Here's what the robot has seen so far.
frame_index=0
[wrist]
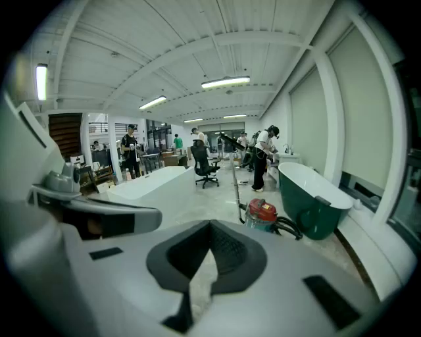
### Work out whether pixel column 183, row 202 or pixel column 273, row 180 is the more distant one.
pixel column 273, row 180

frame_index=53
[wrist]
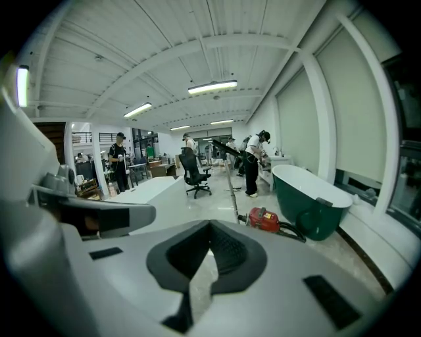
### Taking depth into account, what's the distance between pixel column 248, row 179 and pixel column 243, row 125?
4.01 m

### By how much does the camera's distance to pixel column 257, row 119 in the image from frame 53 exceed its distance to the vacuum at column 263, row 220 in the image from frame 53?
3.19 m

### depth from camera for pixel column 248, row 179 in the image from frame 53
2.02 m

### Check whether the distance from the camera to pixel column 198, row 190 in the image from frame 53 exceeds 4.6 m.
no

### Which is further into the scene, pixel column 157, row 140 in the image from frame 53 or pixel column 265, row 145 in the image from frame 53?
pixel column 157, row 140 in the image from frame 53

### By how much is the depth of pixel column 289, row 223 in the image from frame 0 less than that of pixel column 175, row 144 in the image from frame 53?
3.94 m

